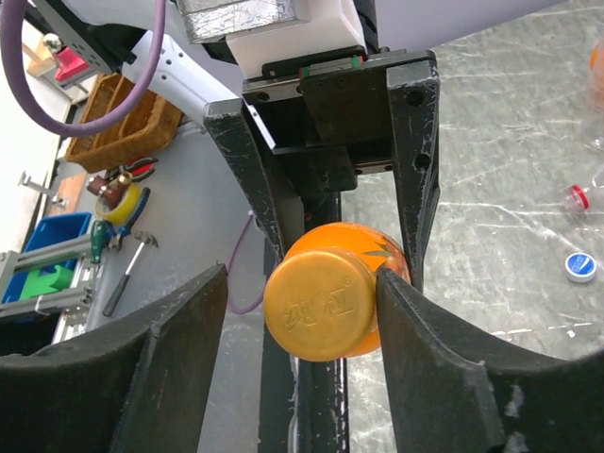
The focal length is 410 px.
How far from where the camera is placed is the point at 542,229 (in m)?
0.485

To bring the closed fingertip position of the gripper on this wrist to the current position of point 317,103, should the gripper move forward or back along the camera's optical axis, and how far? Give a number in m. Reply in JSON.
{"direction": "forward", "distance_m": 0.048}

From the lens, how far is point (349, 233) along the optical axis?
18.1 centimetres

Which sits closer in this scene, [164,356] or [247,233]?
[164,356]

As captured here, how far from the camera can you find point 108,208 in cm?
85.2

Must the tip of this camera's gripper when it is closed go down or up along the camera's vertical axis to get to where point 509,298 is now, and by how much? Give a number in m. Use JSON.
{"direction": "down", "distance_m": 0.066}

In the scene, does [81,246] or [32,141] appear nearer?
[81,246]

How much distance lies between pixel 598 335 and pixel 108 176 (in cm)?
98.5

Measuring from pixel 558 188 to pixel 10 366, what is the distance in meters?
0.578

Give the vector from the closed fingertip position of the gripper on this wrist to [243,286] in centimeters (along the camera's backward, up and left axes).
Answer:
(-49.3, -7.5, 9.1)

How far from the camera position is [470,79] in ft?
2.098

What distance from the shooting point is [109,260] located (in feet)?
2.681

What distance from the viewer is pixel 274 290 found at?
0.148m

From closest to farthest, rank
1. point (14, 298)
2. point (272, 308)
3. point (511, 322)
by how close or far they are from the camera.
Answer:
point (272, 308) < point (511, 322) < point (14, 298)

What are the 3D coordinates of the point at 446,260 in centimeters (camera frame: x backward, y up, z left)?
(-52.1, -4.3, -18.7)

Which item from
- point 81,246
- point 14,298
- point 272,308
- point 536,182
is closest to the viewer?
point 272,308

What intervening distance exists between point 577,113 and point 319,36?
511mm

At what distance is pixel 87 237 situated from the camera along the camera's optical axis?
846mm

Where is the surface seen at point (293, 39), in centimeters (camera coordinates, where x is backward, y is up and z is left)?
(-18.1, 8.3, 0.3)

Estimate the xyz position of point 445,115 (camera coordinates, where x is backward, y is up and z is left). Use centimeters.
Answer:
(-62.8, 17.3, -22.4)

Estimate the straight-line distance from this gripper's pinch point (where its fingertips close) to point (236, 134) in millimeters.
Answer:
86

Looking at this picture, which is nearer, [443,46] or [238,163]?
[238,163]

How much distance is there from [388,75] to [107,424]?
160mm

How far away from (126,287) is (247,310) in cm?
28.4

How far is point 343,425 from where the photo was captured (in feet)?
1.586

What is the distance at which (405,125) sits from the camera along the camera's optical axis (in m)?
0.184

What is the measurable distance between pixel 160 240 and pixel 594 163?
0.702 metres
